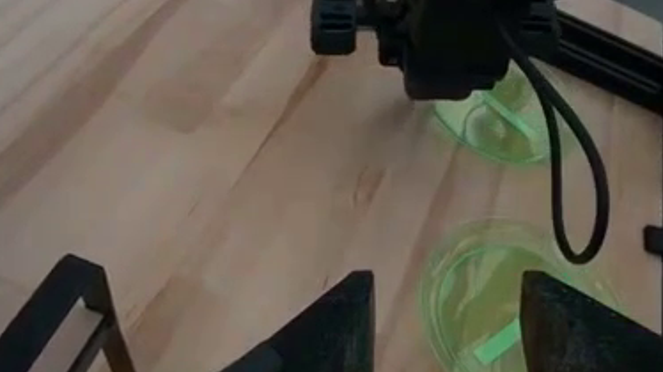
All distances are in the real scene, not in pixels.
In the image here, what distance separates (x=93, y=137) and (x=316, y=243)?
0.563 ft

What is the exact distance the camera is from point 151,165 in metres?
0.417

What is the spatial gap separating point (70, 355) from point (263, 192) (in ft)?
0.810

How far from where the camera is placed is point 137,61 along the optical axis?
18.62 inches

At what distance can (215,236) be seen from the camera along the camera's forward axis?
1.292 ft

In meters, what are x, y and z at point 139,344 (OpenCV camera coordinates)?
(-0.109, 0.092, 0.343)

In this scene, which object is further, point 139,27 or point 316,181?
point 139,27

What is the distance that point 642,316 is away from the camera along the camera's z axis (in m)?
0.421

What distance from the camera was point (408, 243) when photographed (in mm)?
419

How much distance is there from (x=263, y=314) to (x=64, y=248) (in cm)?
12.6

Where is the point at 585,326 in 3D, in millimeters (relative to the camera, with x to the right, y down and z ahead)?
(36, 20, 76)

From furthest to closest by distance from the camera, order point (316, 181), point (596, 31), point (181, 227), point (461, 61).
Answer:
point (596, 31)
point (316, 181)
point (181, 227)
point (461, 61)

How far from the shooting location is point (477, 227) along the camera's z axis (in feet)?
1.443

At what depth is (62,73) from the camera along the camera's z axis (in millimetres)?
450

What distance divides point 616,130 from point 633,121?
0.113ft

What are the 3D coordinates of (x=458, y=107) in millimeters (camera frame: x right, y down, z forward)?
(117, -72, 519)

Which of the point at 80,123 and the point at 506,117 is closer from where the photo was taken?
the point at 80,123

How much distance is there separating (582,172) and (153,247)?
36.7 centimetres

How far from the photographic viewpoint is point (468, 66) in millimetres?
349

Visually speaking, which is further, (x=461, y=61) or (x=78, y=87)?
(x=78, y=87)

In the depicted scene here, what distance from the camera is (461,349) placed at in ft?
1.232

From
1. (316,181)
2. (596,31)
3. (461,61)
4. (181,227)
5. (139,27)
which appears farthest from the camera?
(596,31)

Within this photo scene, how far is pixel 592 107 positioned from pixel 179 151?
403 millimetres
